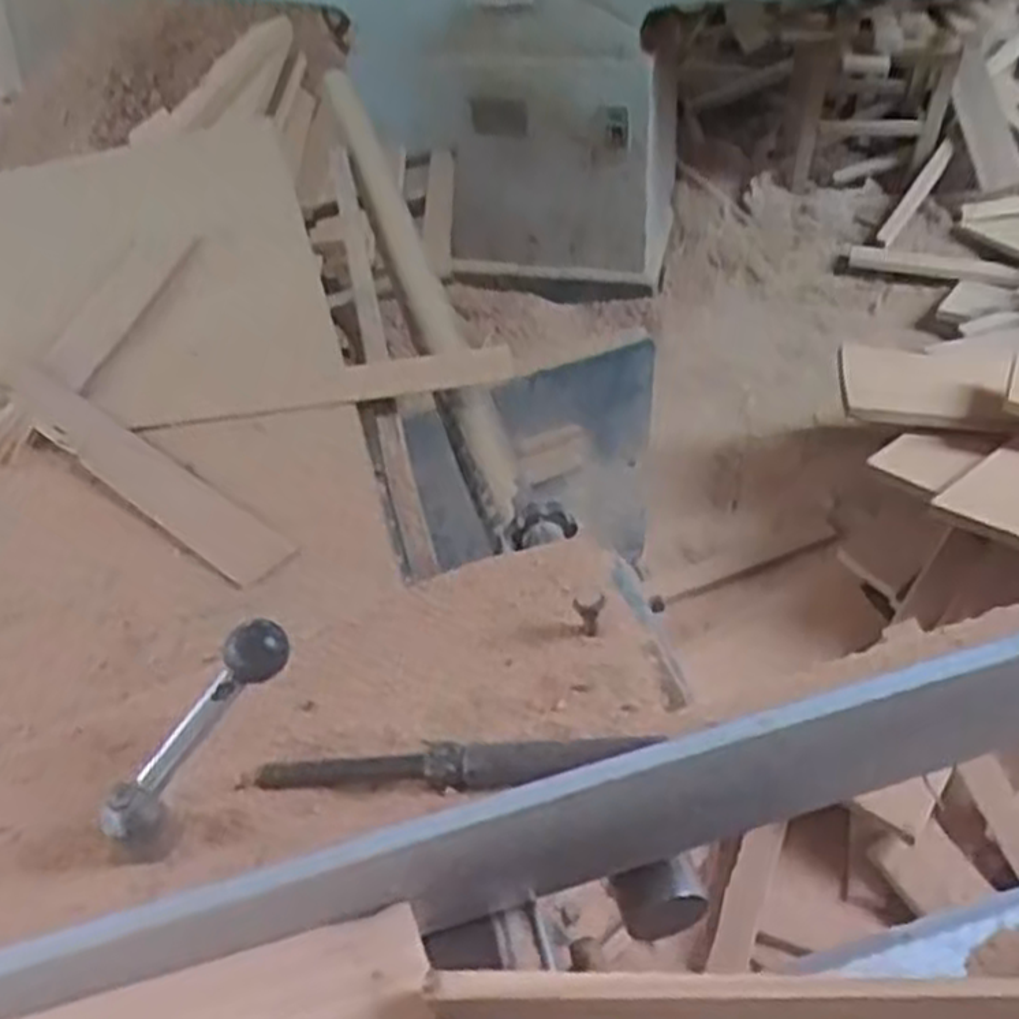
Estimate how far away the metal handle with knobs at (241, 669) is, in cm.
51.4
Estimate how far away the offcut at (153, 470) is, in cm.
83.7
